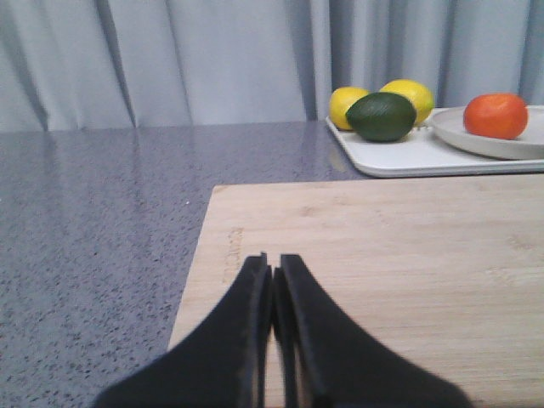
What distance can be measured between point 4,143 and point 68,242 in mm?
384

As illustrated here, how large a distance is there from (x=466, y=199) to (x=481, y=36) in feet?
1.487

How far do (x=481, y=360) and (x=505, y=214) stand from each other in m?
0.164

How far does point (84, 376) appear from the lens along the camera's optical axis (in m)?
0.202

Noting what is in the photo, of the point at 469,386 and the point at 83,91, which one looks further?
the point at 83,91

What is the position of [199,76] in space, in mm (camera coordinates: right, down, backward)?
(-115, -172, -658)

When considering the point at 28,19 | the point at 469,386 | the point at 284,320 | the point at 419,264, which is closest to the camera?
the point at 284,320

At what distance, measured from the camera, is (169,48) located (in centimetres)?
63.2

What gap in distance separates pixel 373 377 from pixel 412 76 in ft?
2.292

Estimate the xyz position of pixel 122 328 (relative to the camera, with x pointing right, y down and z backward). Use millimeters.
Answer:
(-83, 80, -233)

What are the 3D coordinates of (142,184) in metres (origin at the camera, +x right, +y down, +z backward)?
(-0.138, 0.000, -0.441)

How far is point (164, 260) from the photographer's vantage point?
29.7cm

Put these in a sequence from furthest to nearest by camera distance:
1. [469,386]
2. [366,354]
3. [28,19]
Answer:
[28,19] → [469,386] → [366,354]

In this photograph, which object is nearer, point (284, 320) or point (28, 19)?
point (284, 320)

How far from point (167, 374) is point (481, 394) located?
0.154 m

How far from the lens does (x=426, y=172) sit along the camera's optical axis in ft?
1.395

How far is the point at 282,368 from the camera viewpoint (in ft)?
0.332

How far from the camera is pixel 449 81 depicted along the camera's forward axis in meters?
0.721

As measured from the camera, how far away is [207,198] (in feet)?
1.314

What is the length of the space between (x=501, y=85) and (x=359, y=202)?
0.498 m

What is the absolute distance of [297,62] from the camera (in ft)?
2.181

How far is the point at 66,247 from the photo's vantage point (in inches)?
12.63

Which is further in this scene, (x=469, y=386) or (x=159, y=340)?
(x=159, y=340)
